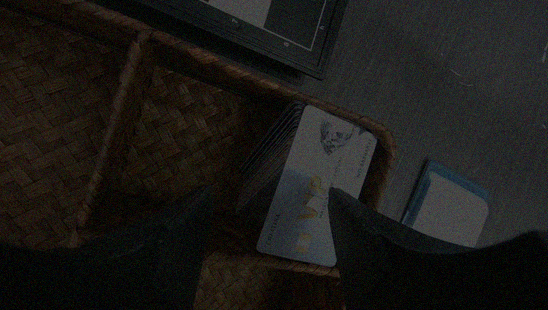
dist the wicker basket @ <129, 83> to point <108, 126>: 2.0 centimeters
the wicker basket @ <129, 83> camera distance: 11.8 centimeters
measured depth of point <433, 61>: 27.4 centimeters
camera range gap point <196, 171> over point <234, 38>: 3.7 centimeters
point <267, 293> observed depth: 23.9 centimeters
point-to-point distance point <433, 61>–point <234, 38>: 21.1 centimeters
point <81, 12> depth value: 11.6 centimeters
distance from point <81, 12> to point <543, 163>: 49.6 centimeters
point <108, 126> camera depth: 11.5 centimeters
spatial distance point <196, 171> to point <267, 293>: 12.4 centimeters
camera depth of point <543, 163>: 35.7 centimeters
